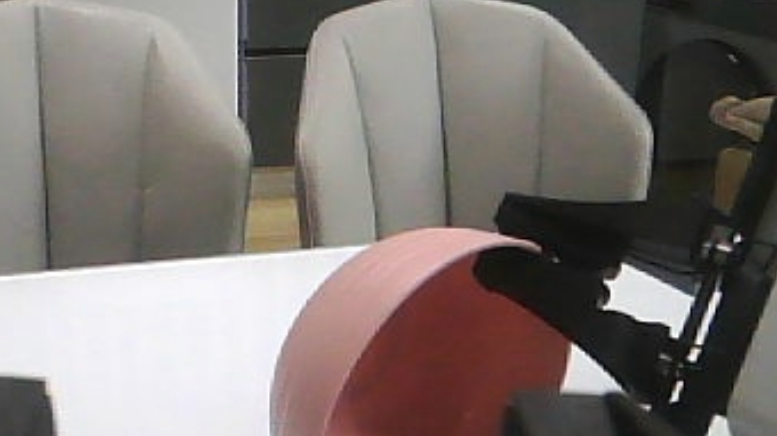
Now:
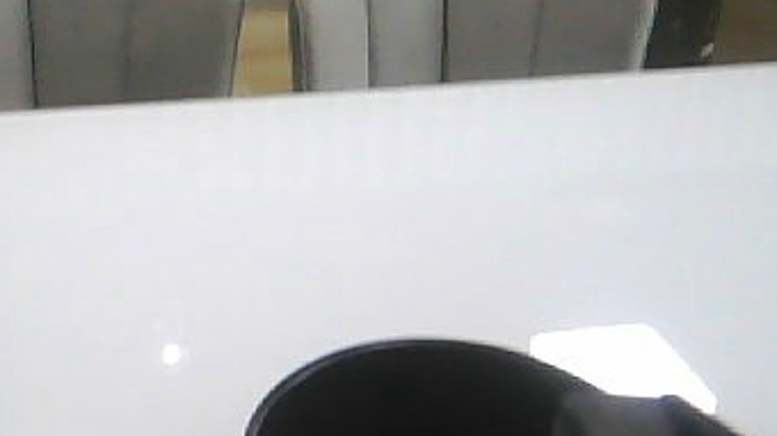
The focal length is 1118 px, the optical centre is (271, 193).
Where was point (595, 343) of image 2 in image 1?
out of view
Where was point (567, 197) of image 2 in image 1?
hidden
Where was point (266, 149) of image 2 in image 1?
[277, 296]
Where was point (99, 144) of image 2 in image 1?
[114, 297]
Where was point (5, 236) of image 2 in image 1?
hidden
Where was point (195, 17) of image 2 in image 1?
[205, 185]
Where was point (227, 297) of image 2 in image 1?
[243, 433]
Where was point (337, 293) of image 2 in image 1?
hidden
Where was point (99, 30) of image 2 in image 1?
[112, 202]
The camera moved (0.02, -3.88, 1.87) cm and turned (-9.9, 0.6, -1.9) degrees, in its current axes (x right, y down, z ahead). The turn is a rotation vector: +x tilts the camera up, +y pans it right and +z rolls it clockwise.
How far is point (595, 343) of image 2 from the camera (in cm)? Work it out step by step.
In image 1: out of view, so can't triangulate
Depth by eye ≈ 66.7 cm
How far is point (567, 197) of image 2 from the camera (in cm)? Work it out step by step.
In image 1: hidden, so can't triangulate
Depth by eye ≈ 83.4 cm
